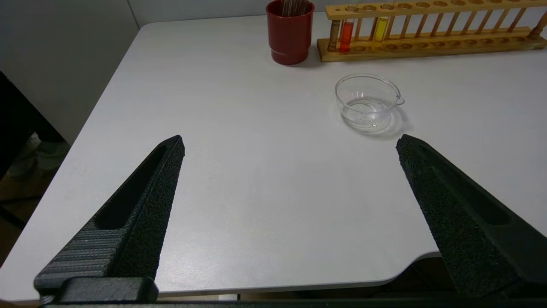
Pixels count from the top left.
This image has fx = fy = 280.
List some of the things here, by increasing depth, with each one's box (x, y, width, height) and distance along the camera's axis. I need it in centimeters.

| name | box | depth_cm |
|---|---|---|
| clear glass dish | [335, 74, 69, 58] | 41.5 |
| red cup | [266, 0, 49, 65] | 46.4 |
| yellow test tube | [374, 17, 14, 25] | 47.1 |
| wooden test tube rack | [317, 0, 230, 62] | 54.7 |

